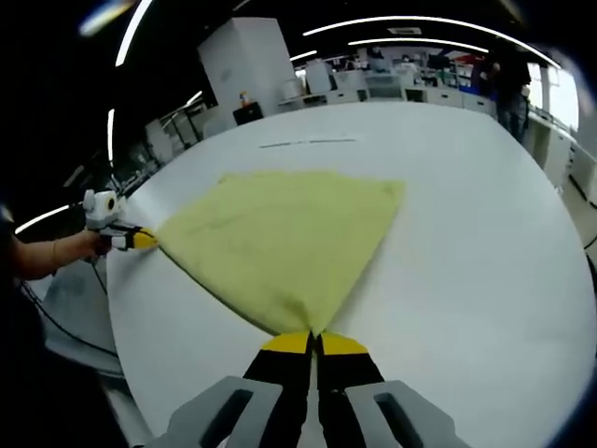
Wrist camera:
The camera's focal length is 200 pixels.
Prompt: Looking at this photo, what's the depth of the spot at (x=305, y=290) (centimeters)? Number only.
Response: 14.1

Prompt: How much distance lies between the spot at (x=327, y=323) and the spot at (x=278, y=341), point to point (centimeters)? Number only.
Response: 3.8

Prompt: Distance of the spot at (x=183, y=210) from the lens (centimeters)? Number only.
Response: 34.3

Prompt: Report the depth value at the spot at (x=355, y=298). I need it in centimeters. Number only.
Response: 13.9

Prompt: Is the camera closer to the spot at (x=327, y=323) than to the spot at (x=278, y=341)?
Response: no

Prompt: What's the camera's distance to the spot at (x=326, y=90) (centimeters)? Number only.
Response: 190.3

Prompt: Please tell me the depth of the spot at (x=300, y=133) as seen from the camera. I need it in centimeters. Number only.
Response: 51.3

